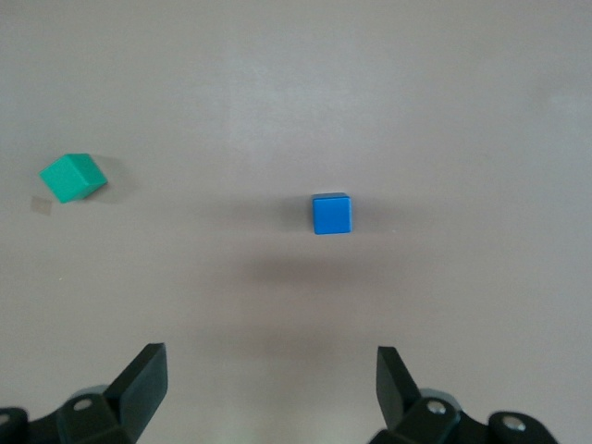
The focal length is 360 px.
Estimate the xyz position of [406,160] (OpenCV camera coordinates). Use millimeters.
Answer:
(155, -90, 513)

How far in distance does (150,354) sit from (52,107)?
0.509 meters

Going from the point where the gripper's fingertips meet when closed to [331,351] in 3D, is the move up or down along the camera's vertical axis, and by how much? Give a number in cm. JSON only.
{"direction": "down", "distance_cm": 14.6}

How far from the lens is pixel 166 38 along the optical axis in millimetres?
480

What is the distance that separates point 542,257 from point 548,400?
9.97 inches

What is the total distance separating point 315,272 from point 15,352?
508 mm

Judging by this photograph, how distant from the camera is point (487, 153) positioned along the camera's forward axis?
51.0 centimetres

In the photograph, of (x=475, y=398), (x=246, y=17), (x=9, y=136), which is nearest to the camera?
(x=246, y=17)

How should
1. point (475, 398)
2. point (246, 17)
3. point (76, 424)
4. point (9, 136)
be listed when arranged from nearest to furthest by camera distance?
point (76, 424) < point (246, 17) < point (9, 136) < point (475, 398)

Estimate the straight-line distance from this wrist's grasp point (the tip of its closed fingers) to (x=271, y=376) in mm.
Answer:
466

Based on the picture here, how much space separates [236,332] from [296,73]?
1.311ft

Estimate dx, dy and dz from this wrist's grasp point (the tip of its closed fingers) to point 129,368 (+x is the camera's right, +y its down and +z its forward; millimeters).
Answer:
(-50, -7, -36)

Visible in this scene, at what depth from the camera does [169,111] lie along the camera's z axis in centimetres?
50.0

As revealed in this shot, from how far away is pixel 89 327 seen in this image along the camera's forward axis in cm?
57.0

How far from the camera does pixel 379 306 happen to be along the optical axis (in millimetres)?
560

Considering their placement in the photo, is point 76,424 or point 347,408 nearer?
point 76,424

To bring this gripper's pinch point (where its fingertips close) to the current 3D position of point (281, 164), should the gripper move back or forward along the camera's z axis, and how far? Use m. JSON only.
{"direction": "forward", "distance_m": 0.351}

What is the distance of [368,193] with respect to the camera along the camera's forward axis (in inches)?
20.60

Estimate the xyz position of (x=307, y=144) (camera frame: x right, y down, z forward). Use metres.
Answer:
(0.013, -0.112, 0.509)

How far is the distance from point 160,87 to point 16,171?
249 millimetres

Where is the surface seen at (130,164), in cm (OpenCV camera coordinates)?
(-24.2, -8.6, 51.5)

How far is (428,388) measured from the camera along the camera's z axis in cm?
56.4

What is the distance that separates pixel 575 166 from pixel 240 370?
59.8 cm

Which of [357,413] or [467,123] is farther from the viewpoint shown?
[357,413]

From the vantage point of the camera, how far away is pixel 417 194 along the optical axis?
1.717 feet

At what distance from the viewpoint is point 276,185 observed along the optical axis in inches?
20.51
